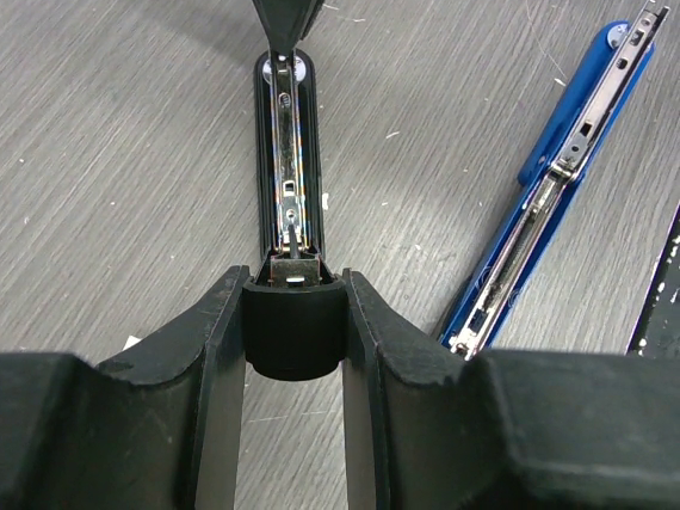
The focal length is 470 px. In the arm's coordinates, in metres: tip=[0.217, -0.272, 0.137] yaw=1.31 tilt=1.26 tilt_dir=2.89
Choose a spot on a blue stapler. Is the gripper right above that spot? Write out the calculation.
Blue stapler: pixel (610, 71)
Going straight down, the gripper lands at: (291, 278)
Gap right in the image ≈ 0.194 m
Gap up in the image ≈ 0.157 m
Image right, in the arm's axes = (cos(yaw), sin(yaw)) = (cos(1.31), sin(1.31)) = (0.258, 0.966)
Image up, in the arm's axes = (-sin(yaw), cos(yaw)) = (-0.966, 0.258)
Move = gap right × image right + gap up × image up = 0.194 × (0.258, 0.966) + 0.157 × (-0.966, 0.258) = (-0.102, 0.228) m
New position = tip + move = (0.217, -0.272) + (-0.102, 0.228) = (0.115, -0.044) m
Distance to move = √((-0.102)² + 0.228²) = 0.250 m
Lined up (within 0.02 m)? 0.250 ≥ 0.02, so no
